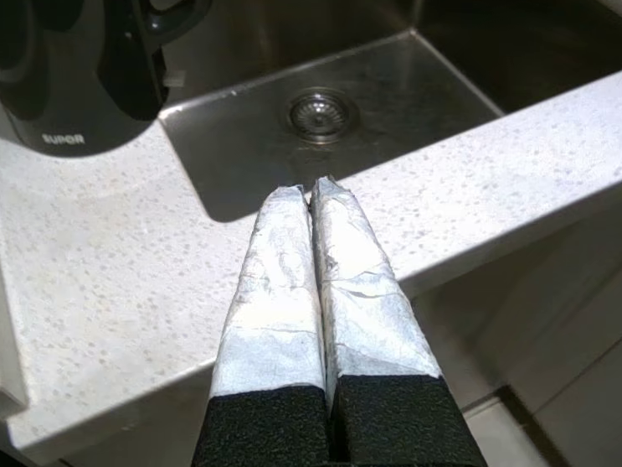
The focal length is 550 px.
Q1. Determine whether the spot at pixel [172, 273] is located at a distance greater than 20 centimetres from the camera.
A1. yes

